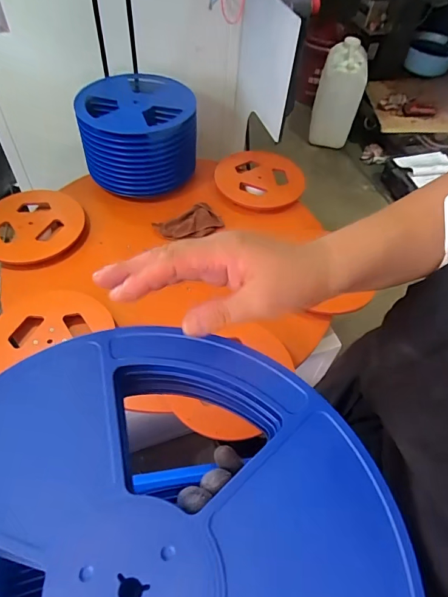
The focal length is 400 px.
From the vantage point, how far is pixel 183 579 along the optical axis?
222 mm

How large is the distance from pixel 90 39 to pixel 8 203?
55.5 cm

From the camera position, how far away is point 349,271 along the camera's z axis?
28.8 cm

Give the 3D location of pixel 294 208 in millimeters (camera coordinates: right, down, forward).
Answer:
(206, -264, 1183)

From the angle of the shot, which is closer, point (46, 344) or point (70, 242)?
point (46, 344)

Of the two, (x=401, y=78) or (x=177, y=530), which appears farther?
(x=401, y=78)

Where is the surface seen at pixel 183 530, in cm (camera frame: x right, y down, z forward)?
(-2.4, 14.0, 23.3)

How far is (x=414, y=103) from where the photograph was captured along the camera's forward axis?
2239 mm

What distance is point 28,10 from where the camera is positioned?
1.08 m

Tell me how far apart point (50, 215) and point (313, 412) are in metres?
1.03

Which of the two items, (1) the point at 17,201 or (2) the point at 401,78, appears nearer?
(1) the point at 17,201

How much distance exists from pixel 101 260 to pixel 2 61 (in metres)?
0.67

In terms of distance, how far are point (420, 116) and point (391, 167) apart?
1.370ft

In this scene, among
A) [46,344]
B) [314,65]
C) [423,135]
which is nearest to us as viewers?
[46,344]

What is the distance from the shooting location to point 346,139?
231.5 centimetres

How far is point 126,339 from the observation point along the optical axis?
0.29 meters

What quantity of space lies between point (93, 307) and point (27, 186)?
0.77 metres

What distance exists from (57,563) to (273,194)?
1.09 meters

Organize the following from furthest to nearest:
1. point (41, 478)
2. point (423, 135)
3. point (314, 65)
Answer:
1. point (314, 65)
2. point (423, 135)
3. point (41, 478)

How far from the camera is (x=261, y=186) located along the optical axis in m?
1.24

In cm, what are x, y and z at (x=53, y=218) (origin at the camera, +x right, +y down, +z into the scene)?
(-47.3, -22.1, 109.1)

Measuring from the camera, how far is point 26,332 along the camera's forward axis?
0.85m

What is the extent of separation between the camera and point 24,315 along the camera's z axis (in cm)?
87.0
